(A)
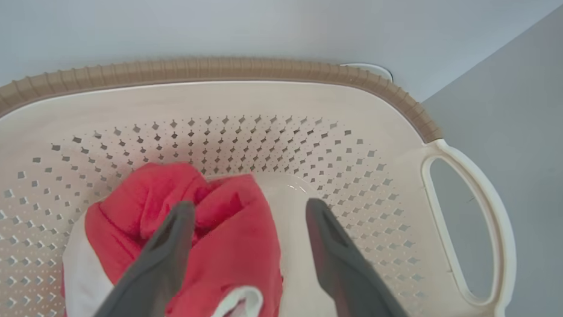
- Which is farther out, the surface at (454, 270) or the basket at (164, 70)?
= surface at (454, 270)
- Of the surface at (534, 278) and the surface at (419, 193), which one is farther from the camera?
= surface at (534, 278)
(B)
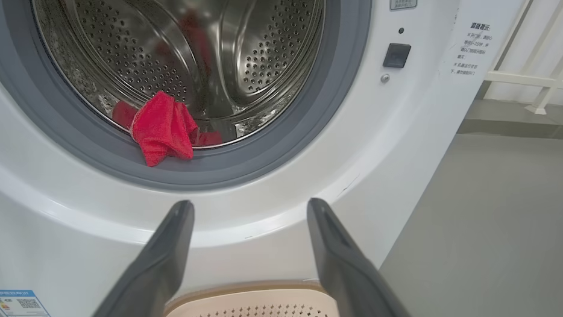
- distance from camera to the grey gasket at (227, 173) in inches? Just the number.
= 12.9
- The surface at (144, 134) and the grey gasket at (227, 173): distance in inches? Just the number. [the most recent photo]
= 4.3
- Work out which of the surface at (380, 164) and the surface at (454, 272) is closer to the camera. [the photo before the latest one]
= surface at (454, 272)
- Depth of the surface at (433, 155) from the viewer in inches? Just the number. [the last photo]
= 13.7
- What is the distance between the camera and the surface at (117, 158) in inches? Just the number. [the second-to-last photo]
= 7.3
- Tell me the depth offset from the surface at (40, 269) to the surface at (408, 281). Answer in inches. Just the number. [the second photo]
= 11.4
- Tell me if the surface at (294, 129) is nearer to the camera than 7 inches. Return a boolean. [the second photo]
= False
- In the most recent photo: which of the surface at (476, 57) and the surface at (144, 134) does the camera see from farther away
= surface at (144, 134)
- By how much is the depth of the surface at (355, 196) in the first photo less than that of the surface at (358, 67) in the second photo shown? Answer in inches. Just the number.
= 2.2
